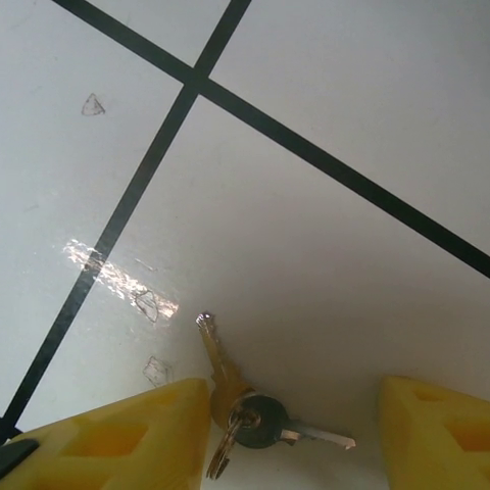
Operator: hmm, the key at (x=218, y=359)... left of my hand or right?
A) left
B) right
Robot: A) left
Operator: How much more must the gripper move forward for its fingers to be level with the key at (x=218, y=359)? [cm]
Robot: 0.6 centimetres
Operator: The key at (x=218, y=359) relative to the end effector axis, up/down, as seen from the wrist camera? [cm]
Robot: Up 0.6 centimetres
